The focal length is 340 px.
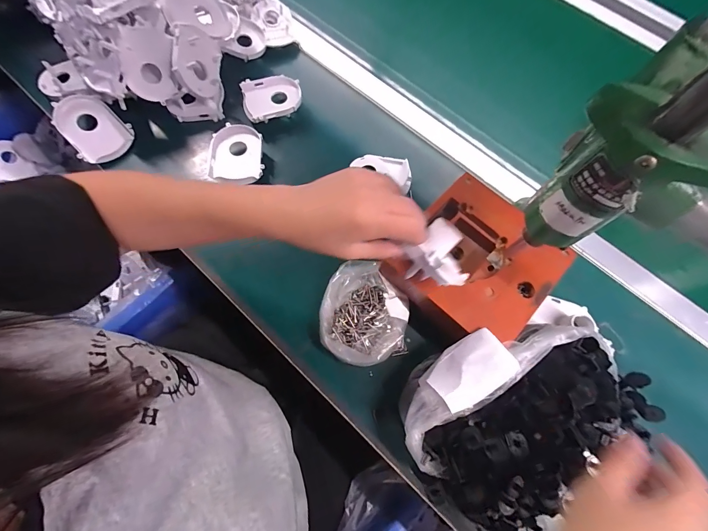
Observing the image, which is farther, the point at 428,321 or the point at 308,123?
the point at 308,123

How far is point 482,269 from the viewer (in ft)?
1.184

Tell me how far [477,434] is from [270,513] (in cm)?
18.9

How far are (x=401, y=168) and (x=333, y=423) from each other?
400 mm

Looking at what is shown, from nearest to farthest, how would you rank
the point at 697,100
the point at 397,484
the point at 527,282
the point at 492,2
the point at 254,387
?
1. the point at 697,100
2. the point at 527,282
3. the point at 254,387
4. the point at 397,484
5. the point at 492,2

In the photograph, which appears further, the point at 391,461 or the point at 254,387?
the point at 254,387

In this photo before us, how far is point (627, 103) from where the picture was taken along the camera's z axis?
17.3 cm

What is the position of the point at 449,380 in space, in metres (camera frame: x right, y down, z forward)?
(0.085, 0.102, 0.296)

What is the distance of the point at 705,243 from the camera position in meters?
0.203

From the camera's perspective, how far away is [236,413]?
14.08 inches

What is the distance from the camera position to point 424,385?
307 millimetres

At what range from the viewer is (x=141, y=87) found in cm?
43.8

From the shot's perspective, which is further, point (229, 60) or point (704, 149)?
point (229, 60)

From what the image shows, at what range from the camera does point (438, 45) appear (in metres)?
0.767

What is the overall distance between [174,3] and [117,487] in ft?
1.796

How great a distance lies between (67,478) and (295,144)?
422 millimetres

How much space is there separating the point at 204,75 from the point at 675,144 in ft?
1.659

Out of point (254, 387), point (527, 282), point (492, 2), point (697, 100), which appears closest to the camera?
point (697, 100)

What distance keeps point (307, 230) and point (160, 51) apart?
361 mm

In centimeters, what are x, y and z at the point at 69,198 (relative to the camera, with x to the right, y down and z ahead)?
(-23.6, -5.6, 27.8)

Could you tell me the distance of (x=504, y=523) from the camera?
12.59 inches

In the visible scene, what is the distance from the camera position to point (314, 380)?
1.205ft

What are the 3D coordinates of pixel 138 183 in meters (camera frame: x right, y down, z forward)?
(-0.192, -0.073, 0.299)
